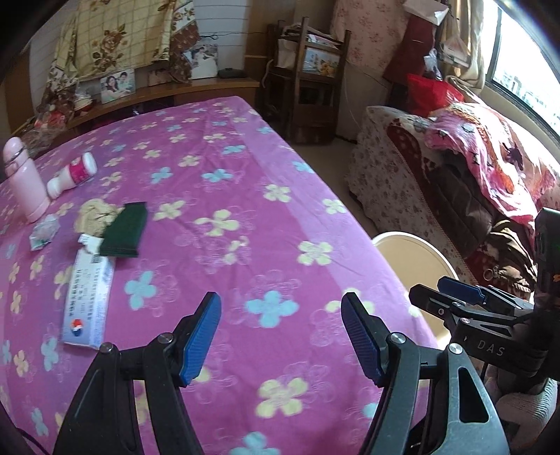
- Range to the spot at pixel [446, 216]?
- It's roughly 502 mm from the lens.
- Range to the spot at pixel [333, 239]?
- It's roughly 251 mm from the lens.
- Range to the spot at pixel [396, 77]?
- It's roughly 980 mm from the lens.
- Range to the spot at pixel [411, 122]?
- It's roughly 579 mm from the lens.
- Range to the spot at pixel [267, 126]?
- It's roughly 461 mm from the lens.
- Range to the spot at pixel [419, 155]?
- It's roughly 574 mm from the lens.
